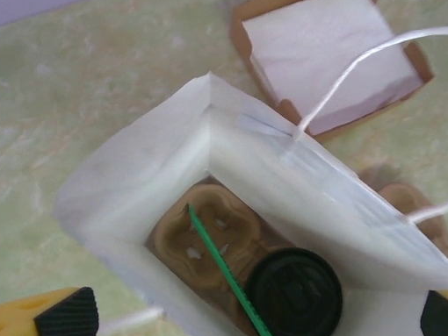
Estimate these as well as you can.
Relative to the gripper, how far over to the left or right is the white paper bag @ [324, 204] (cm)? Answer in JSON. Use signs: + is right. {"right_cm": 4.6}
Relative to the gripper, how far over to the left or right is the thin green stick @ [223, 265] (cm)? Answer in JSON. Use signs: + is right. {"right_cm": -3.3}
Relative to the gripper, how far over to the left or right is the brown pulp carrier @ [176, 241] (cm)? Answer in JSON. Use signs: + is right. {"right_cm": -9.5}
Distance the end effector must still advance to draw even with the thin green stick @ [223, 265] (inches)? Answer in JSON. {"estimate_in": 7.0}
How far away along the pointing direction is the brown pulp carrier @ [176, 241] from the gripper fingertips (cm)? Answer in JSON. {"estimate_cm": 24.2}
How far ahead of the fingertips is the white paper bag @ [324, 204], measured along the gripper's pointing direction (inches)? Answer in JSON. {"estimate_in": 5.4}
